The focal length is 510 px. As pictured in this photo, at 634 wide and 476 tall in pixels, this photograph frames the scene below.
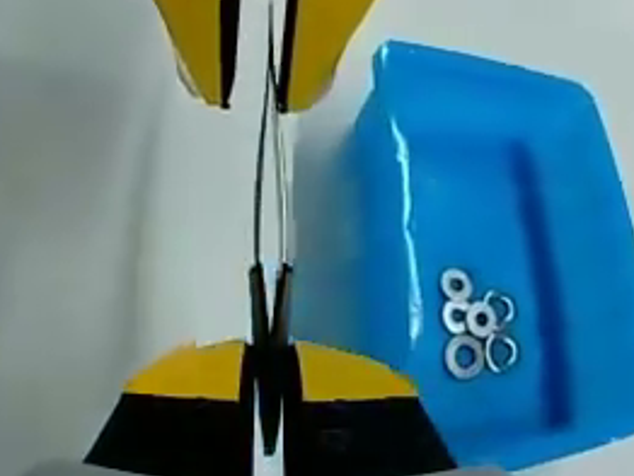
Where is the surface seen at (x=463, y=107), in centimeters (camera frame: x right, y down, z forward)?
(7.1, -6.0, 23.5)

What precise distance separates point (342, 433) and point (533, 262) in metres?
0.192

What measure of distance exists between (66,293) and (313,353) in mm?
116

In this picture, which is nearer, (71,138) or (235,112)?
(71,138)

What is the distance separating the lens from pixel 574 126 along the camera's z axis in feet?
0.766

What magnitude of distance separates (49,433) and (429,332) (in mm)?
154

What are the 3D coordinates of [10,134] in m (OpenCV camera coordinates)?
(-0.132, -0.039, 0.190)

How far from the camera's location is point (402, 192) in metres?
0.174

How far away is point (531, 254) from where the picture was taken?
243 millimetres

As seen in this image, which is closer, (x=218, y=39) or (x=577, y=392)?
(x=218, y=39)

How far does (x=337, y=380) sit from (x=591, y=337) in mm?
170

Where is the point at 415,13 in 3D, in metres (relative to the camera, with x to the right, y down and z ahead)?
(0.063, -0.136, 0.289)

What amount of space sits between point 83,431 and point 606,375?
0.211 meters

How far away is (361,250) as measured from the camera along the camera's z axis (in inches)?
8.39

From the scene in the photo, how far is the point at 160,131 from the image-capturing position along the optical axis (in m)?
0.213

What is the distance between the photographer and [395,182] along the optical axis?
18.1cm

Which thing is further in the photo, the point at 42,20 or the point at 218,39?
the point at 42,20

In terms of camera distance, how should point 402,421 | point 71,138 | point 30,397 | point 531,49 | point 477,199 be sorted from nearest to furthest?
1. point 402,421
2. point 30,397
3. point 71,138
4. point 477,199
5. point 531,49

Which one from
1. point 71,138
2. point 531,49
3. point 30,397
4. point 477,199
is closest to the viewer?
point 30,397

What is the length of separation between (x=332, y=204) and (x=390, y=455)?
158 millimetres

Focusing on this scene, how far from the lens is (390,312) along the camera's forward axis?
17.6cm

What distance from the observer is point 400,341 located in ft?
0.543

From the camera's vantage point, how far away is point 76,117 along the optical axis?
0.666 feet
